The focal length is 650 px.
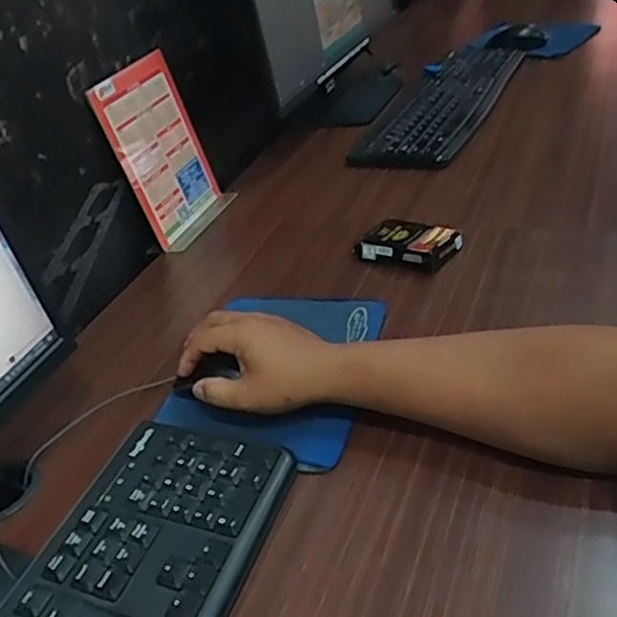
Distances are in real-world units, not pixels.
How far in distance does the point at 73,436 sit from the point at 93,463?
4.1 cm

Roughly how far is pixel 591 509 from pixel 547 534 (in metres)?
0.045

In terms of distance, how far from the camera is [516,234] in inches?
26.45

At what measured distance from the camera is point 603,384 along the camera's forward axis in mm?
420

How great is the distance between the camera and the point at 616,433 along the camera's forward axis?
16.45 inches

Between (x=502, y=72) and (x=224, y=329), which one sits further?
(x=502, y=72)

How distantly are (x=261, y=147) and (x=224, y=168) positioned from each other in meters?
0.131

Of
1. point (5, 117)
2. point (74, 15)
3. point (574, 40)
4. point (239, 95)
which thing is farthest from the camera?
point (574, 40)

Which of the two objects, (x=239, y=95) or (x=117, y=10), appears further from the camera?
(x=239, y=95)

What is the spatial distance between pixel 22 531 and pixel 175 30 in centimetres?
64.9

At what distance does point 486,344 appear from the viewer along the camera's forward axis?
0.468 m

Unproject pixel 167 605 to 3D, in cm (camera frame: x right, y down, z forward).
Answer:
(-8.8, 18.6, 40.5)

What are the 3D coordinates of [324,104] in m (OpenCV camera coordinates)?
(0.026, -0.341, 1.080)

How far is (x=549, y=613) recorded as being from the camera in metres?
0.371

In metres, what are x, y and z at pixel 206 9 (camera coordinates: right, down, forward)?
(-0.140, -0.411, 0.885)

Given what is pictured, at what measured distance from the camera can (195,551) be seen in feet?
1.421

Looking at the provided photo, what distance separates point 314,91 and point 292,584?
806 mm

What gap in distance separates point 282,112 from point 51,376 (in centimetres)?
56.6

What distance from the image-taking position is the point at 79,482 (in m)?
0.525

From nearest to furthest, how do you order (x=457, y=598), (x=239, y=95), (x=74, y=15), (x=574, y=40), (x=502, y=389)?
(x=457, y=598) → (x=502, y=389) → (x=74, y=15) → (x=239, y=95) → (x=574, y=40)

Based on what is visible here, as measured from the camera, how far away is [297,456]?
0.499 meters

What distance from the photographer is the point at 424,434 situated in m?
0.497

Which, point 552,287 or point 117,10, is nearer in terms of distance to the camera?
point 552,287
